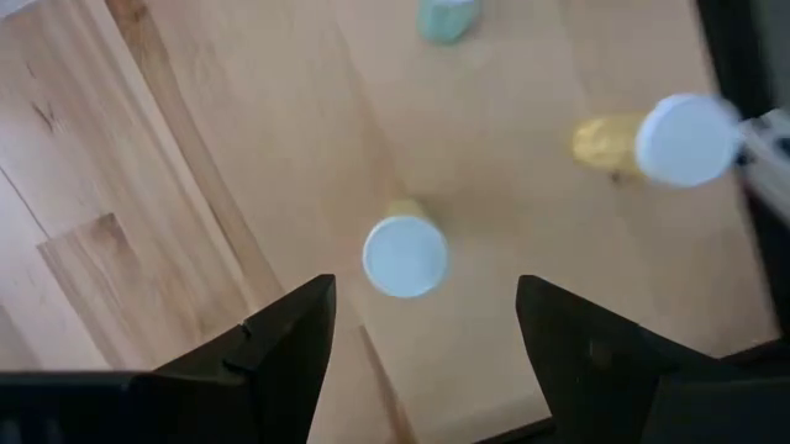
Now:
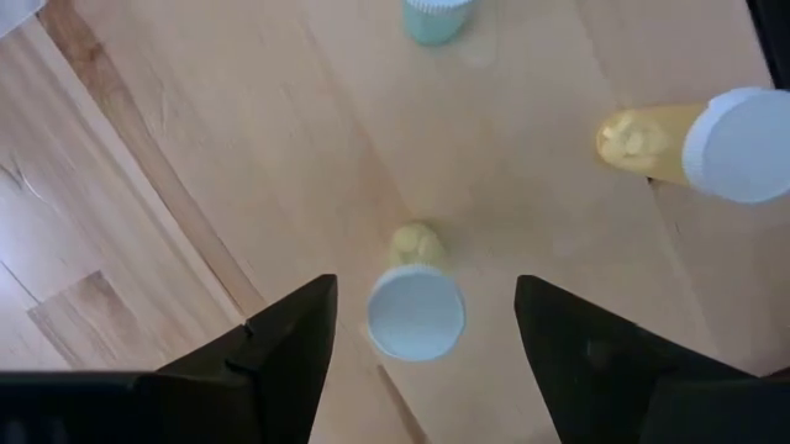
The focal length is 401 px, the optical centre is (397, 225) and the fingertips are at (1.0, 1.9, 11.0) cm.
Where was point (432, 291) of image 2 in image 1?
[421, 237]
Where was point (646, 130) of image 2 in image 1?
[613, 133]
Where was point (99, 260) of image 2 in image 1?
[113, 203]
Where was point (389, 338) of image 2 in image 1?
[381, 273]
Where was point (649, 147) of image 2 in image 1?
[614, 147]
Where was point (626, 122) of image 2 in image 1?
[598, 126]
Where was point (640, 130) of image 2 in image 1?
[608, 133]
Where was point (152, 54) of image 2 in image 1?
[192, 22]
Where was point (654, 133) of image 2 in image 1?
[619, 136]
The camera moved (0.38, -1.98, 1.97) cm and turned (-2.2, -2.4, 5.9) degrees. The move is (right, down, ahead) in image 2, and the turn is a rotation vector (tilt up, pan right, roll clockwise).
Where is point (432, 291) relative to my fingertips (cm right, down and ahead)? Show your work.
Match in image 1: (421, 237)
Lens distortion: small
With the camera's turn undone = (421, 237) rotated by (2.2, 2.4, -5.9) degrees = (438, 218)
Parallax in y = 218 - 291 = -73 px
Pixels from centre = 218 - 225 = -7 px
Depth = (focal length * move down - pixels from centre * move ahead) / parallax = (401 * (-1.98) - (-7) * 1.97) / (-73) = (-793.98 - (-13.79)) / (-73) = -780.19 / (-73) = 10.7 cm
Right of the camera = (x - centre x) * depth / focal length = (432 - 397) * 10.7 / 401 = 0.9 cm
Down from the camera = (y - centre y) * depth / focal length = (291 - 225) * 10.7 / 401 = 1.8 cm
Offset = (right, down, depth) - fingertips = (0.9, 1.8, 10.7) - (1.0, 1.9, 11.0) = (-0.1, -0.1, -0.3) cm
If I closed now, would that point be between the fingertips? yes
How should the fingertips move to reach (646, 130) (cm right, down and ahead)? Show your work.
Match in image 1: (613, 133)
Lens distortion: small
With the camera's turn undone = (613, 133) rotated by (2.2, 2.4, -5.9) degrees = (626, 91)
Parallax in y = 91 - 130 = -39 px
Pixels from centre = 91 - 225 = -134 px
Depth = (focal length * move down - pixels from centre * move ahead) / parallax = (401 * (-1.98) - (-134) * 1.97) / (-39) = (-793.98 - (-263.98)) / (-39) = -530 / (-39) = 13.6 cm
Right of the camera = (x - centre x) * depth / focal length = (646 - 397) * 13.6 / 401 = 8.4 cm
Down from the camera = (y - centre y) * depth / focal length = (130 - 225) * 13.6 / 401 = -3.2 cm
Offset = (right, down, depth) - fingertips = (8.4, -3.2, 13.6) - (1.0, 1.9, 11.0) = (7.4, -5.1, 2.6) cm
If I closed now, would that point be between the fingertips? no
